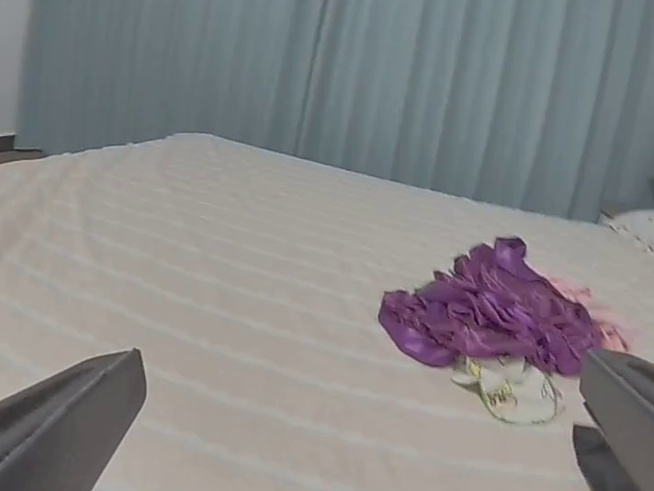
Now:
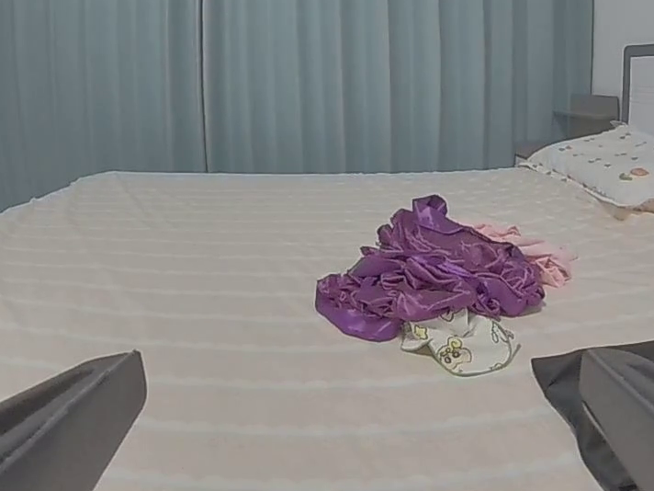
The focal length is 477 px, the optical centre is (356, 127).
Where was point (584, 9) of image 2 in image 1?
out of view
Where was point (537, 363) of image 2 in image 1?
[579, 430]
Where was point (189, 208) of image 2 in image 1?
[276, 188]
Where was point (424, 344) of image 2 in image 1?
[475, 381]
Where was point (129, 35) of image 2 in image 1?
[253, 9]
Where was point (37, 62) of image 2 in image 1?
[160, 15]
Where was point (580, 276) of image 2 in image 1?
[639, 352]
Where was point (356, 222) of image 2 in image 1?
[434, 243]
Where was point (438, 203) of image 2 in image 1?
[519, 246]
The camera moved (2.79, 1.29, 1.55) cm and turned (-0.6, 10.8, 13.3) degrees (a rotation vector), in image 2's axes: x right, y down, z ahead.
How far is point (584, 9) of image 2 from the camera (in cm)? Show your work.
In image 1: out of view, so can't triangulate
Depth ≈ 197.8 cm
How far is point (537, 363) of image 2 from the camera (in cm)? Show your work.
In image 1: (579, 430)
Lens distortion: too large to triangulate
Depth ≈ 50.2 cm
